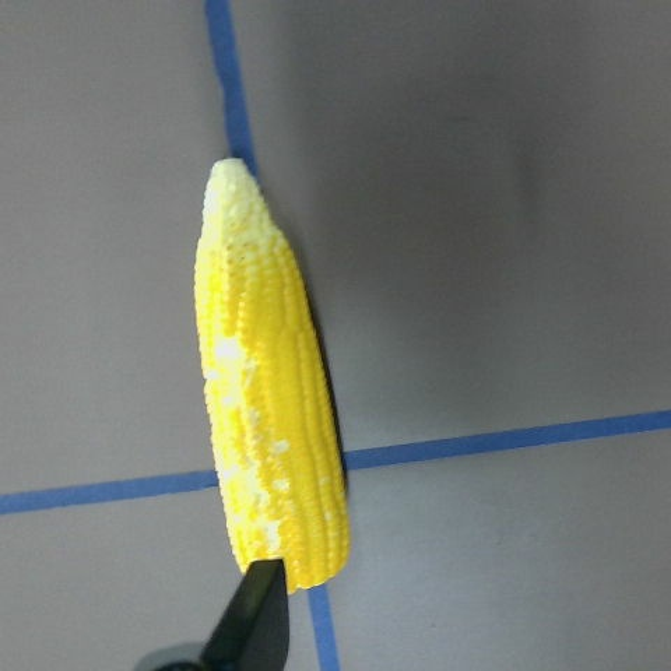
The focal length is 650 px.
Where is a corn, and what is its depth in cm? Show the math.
Location: (274, 439)
Edges: (226, 159), (299, 586)
Size in the image = √((299 - 226)² + (586 - 159)²) = 433 px
Real size ≈ 17.9 cm
Depth = focal length · real size / size in the image = 650 · 17.9 / 433 = 26.9 cm
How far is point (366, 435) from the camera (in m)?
0.313
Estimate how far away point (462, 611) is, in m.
0.339
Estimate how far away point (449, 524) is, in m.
0.328
